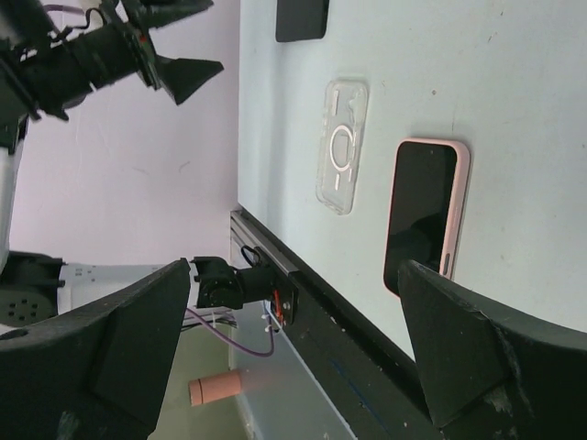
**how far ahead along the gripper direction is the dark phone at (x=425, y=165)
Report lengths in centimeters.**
14.3

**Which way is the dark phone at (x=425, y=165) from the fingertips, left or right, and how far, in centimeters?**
10.7 to the right

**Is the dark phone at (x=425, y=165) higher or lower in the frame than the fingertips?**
higher

